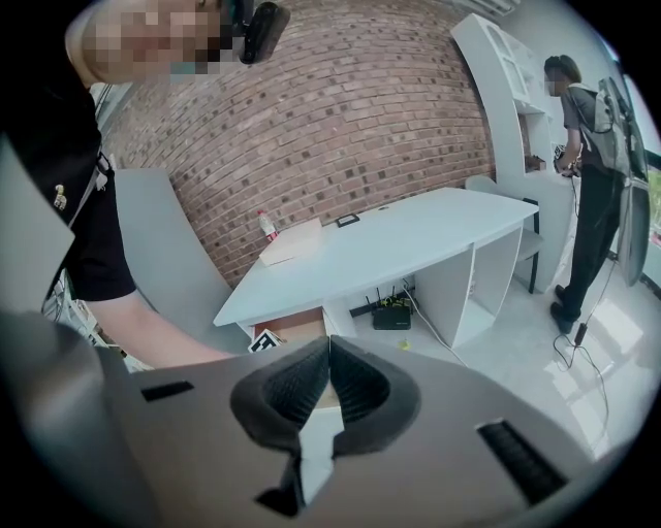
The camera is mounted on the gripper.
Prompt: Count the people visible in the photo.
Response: Two people

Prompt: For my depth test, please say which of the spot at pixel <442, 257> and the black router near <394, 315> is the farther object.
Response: The black router near <394, 315>.

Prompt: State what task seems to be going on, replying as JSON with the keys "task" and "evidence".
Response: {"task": "possibly opening, closing or reaching into a desk drawer", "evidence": "a drawer under the desk is open and the gripper and a person's arm are close to it"}

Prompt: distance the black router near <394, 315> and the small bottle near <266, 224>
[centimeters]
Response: 100.8 centimetres.

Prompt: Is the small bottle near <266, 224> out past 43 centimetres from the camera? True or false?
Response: True.

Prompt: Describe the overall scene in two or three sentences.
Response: A fisheye view shows a bright room with a brick wall, white furniture and a shiny pale floor. A person in dark clothes is close to the camera on the left, while another person wearing a backpack stands by a white shelving unit on the right. Dark gripper jaws are visible at the bottom of the view.

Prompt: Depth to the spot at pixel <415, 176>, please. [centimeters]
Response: 81.9 centimetres.

